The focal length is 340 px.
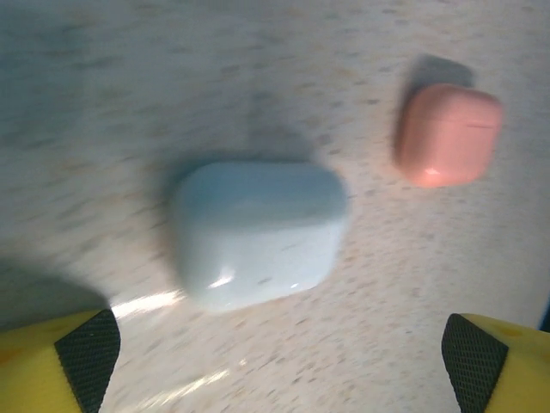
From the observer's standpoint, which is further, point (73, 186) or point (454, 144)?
point (454, 144)

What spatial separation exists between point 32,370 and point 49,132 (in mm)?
50

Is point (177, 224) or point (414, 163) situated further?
point (414, 163)

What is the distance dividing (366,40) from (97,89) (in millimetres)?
92

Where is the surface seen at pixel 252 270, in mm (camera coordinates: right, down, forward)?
(-6, 18, 93)

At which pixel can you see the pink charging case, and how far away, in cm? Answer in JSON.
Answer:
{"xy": [449, 132], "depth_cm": 13.4}

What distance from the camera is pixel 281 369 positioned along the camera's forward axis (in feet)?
0.49

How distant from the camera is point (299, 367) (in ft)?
0.51

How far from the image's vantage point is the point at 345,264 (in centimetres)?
15.3

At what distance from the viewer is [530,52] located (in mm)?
200

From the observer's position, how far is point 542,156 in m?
0.27

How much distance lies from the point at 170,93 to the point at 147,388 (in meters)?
0.09

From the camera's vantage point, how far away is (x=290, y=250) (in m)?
0.10

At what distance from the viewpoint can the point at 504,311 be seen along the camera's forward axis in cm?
34.2

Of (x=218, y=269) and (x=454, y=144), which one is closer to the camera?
(x=218, y=269)

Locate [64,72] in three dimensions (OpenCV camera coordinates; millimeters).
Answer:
(-46, -29, 72)

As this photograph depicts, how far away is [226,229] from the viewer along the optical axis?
86mm

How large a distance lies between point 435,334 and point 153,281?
22.6 cm

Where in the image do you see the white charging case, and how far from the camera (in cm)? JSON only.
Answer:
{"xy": [258, 233], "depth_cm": 9.0}
